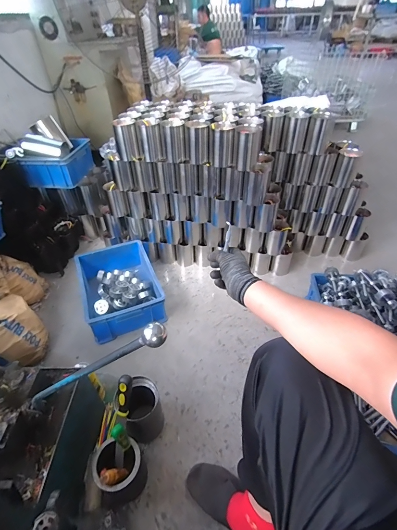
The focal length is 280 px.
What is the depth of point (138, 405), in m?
0.723
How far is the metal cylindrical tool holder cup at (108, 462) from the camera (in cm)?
72.5
